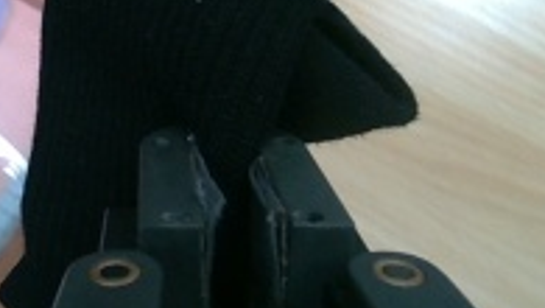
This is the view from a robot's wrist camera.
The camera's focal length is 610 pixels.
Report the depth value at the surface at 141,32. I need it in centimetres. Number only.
10.0
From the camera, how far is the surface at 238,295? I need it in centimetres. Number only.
9.0
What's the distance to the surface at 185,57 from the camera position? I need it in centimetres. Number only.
9.7
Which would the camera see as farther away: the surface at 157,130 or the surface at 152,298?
surface at 157,130
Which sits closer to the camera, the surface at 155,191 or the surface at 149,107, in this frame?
surface at 155,191
